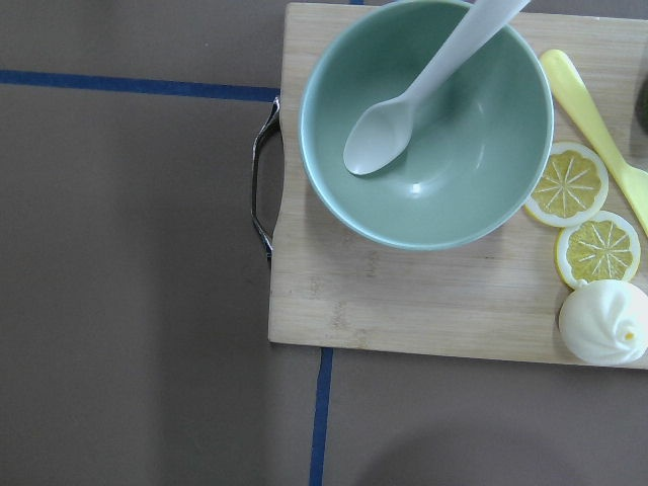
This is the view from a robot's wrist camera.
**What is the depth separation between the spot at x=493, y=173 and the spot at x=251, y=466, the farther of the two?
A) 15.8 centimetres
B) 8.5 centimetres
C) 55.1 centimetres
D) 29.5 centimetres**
B)

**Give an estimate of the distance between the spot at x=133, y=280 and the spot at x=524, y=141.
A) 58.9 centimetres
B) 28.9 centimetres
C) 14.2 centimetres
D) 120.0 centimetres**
B)

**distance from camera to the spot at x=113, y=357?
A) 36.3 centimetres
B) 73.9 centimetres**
A)

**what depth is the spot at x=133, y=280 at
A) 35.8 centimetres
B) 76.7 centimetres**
A)

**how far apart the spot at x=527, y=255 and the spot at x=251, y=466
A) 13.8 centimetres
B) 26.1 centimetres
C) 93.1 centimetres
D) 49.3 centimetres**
B)

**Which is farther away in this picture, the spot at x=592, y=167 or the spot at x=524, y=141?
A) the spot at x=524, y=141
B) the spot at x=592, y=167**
B)

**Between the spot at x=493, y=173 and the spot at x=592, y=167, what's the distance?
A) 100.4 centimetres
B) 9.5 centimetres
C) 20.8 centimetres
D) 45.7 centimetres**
B)

